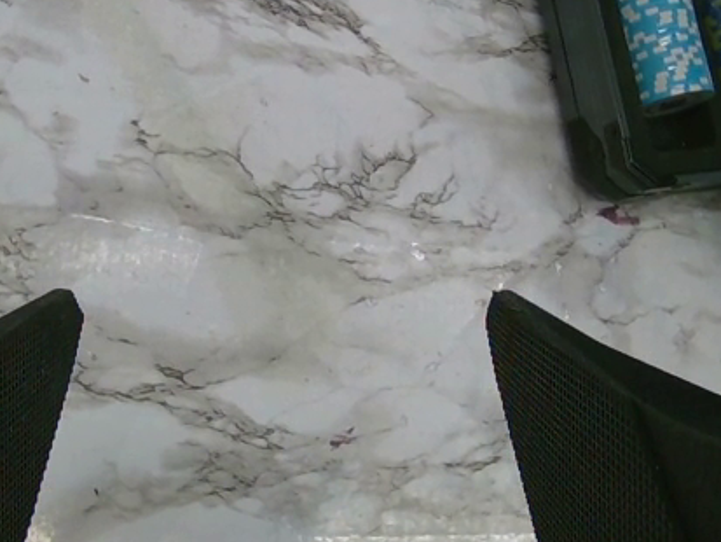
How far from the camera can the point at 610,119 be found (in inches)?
14.00

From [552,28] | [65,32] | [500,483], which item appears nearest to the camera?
[65,32]

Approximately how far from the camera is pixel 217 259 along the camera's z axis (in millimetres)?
333

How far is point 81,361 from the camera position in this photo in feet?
1.01

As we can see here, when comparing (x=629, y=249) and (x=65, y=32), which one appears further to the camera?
(x=629, y=249)

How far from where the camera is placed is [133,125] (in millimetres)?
328

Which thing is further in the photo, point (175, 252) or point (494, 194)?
point (494, 194)

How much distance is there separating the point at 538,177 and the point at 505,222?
1.38 inches

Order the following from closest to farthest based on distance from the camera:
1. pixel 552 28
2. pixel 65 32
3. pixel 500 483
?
pixel 65 32 < pixel 500 483 < pixel 552 28

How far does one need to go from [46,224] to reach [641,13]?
1.032 feet

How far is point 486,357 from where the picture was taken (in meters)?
0.37

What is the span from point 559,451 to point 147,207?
258 mm

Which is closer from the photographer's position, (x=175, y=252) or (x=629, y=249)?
(x=175, y=252)

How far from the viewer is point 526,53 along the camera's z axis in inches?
15.73

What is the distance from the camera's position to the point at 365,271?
355 millimetres

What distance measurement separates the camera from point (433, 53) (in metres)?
0.38

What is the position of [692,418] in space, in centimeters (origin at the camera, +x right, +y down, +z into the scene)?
(3.9, 1.7, 8.4)

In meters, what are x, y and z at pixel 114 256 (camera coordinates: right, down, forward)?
(-0.117, -0.007, 0.319)

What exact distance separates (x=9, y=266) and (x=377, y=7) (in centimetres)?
23.6

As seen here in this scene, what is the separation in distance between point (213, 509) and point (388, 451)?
0.09 meters

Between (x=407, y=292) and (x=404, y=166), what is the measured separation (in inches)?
2.65

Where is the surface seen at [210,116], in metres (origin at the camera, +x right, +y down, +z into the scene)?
(-0.077, -0.079, 0.340)

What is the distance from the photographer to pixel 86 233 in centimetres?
31.6
